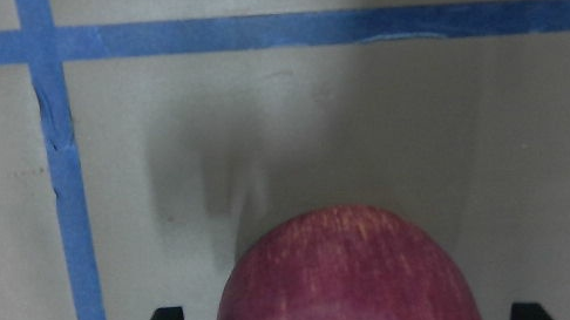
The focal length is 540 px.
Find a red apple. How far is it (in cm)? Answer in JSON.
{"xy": [344, 307], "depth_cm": 12.4}
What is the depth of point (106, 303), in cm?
18.2
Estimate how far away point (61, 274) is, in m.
0.179
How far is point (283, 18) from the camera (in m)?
0.157
